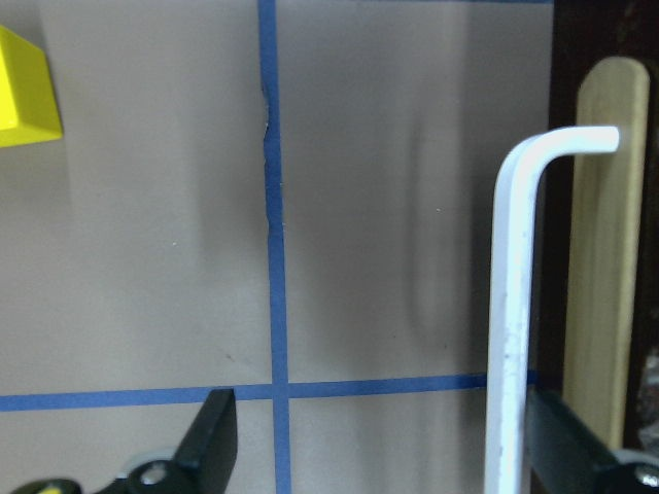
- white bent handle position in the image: column 510, row 310
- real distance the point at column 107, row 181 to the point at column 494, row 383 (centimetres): 23
